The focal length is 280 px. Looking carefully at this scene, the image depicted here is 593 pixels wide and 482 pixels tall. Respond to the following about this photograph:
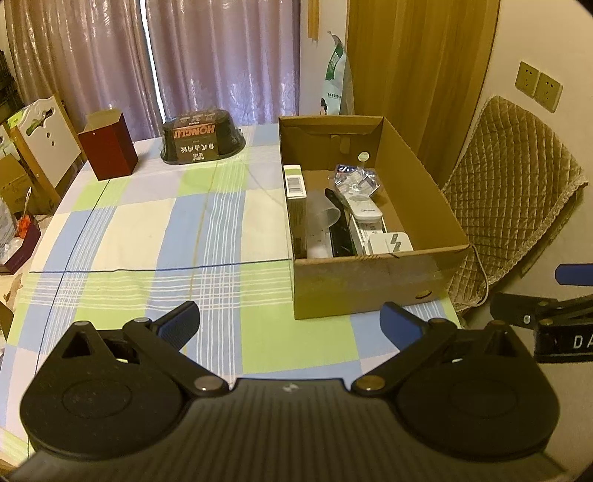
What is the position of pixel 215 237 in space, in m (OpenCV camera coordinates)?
(-0.126, 0.001, 0.453)

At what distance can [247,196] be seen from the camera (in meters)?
0.52

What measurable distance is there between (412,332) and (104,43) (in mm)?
1749

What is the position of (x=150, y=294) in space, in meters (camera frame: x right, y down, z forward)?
(-0.213, 0.088, 0.378)

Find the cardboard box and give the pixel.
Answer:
(371,282)

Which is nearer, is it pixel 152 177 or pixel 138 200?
pixel 138 200

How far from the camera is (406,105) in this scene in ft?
2.35

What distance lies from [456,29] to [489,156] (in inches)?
15.55

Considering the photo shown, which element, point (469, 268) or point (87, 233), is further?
point (469, 268)

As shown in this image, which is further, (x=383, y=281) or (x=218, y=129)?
(x=218, y=129)

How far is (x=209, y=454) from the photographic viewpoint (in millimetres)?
37

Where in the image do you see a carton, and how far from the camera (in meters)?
(295,185), 0.344 meters

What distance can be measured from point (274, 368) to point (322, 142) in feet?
1.35

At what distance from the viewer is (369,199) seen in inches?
16.50

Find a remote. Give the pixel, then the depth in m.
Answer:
[365,210], 0.378 m

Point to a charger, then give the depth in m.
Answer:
(389,243), 0.327 m

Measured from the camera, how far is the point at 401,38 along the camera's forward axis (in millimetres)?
554

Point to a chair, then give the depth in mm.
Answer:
(519, 193), 538 mm

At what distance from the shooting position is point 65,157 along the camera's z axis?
95.3 cm

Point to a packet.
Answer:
(356, 178)

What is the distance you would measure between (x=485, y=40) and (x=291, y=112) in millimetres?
1143

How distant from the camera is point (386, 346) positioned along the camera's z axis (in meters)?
0.33

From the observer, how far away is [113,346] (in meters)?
0.07
